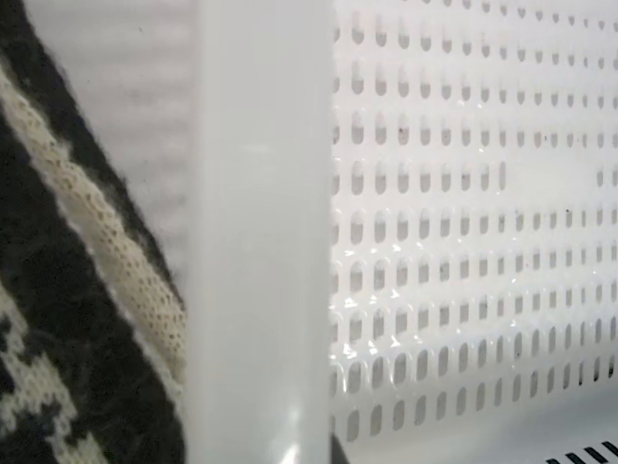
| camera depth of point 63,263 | 11.1 centimetres |
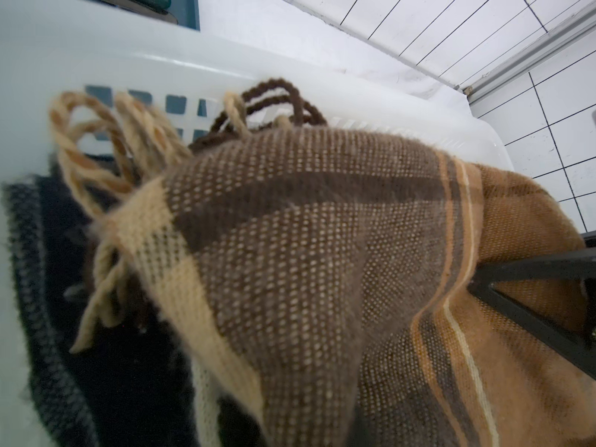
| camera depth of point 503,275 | 12.2 centimetres |
